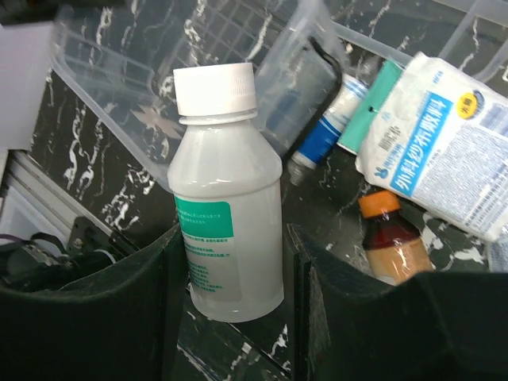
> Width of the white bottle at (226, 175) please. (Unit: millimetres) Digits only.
40
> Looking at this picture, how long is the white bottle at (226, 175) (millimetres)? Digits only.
98
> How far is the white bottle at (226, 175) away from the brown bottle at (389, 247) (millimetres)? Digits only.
168
